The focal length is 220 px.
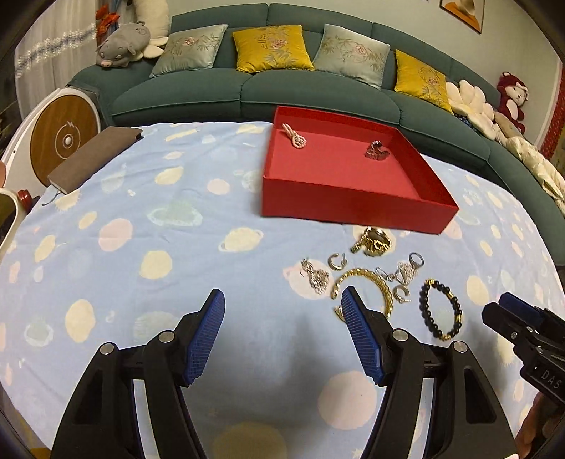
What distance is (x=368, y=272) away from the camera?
199 mm

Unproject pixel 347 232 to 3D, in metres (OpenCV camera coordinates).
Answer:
(0.072, 0.003, 0.235)

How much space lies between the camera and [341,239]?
0.227 meters

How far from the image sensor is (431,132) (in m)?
0.801

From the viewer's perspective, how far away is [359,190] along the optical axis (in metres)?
0.203

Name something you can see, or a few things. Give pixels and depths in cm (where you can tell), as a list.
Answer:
- gold watch (373,243): 21.5 cm
- red tray (354,206): 22.0 cm
- green sofa (283,87): 78.9 cm
- brown notebook (94,156)
- gold chain bracelet (368,279)
- black bead bracelet (441,310)

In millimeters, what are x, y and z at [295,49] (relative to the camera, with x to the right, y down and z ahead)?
(68, -1004, 930)

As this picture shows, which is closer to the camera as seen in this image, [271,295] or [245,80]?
[271,295]

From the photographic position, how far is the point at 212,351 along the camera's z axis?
143mm

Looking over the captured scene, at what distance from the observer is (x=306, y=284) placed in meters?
0.190

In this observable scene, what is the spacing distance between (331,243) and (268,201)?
77 millimetres

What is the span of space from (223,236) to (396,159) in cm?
34.8

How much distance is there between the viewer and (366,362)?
7.2 cm

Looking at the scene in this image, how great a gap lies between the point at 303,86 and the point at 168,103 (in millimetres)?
595

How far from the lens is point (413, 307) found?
17.8 centimetres

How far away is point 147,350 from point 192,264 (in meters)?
0.136

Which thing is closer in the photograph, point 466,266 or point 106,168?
point 466,266

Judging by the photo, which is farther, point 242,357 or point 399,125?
point 399,125
